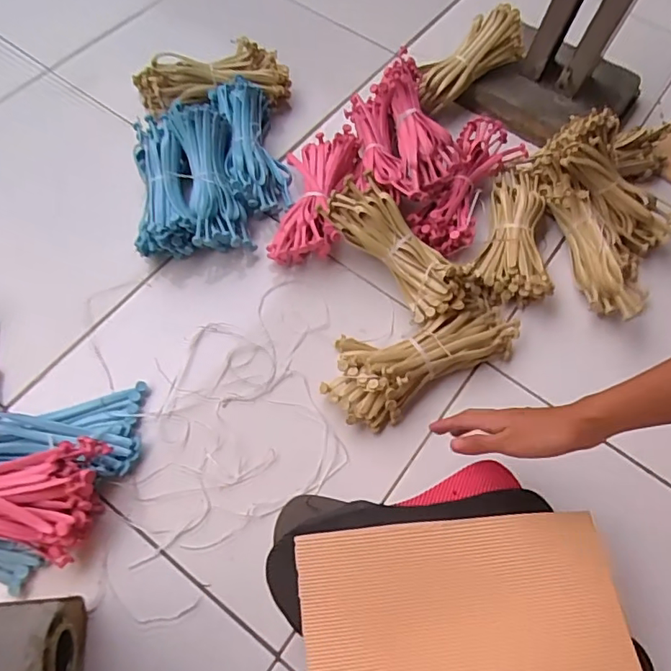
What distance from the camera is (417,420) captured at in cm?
62.2

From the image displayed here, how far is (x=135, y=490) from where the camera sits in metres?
0.561

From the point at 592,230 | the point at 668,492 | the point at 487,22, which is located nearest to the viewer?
the point at 668,492

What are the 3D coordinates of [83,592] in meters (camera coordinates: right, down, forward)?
(-0.248, 0.253, 0.517)

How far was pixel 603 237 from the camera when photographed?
67.4 cm

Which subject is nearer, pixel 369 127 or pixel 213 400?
pixel 213 400

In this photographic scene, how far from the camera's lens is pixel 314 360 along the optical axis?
0.633 meters

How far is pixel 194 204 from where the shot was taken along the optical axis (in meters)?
0.663

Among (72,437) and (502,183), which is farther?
(502,183)

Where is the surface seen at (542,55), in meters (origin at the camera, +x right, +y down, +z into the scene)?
(0.306, -0.413, 0.776)

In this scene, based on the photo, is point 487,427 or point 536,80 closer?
point 487,427

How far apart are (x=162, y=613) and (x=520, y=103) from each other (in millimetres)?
826

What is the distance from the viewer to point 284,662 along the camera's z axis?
50.7 cm

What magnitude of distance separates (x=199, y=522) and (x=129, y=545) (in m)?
0.071

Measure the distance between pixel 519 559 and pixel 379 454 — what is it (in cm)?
18.9

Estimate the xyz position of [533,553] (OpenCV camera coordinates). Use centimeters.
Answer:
(17.4, 19.1, 46.1)

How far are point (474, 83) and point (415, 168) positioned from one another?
0.244 m

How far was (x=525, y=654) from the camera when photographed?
1.427 feet

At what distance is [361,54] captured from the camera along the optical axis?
1110mm

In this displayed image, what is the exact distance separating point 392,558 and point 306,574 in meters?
0.075

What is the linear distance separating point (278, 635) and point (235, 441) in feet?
0.652

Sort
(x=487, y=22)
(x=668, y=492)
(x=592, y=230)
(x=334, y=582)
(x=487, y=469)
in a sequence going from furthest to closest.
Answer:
(x=487, y=22), (x=592, y=230), (x=668, y=492), (x=487, y=469), (x=334, y=582)

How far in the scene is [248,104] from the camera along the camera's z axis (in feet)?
2.364
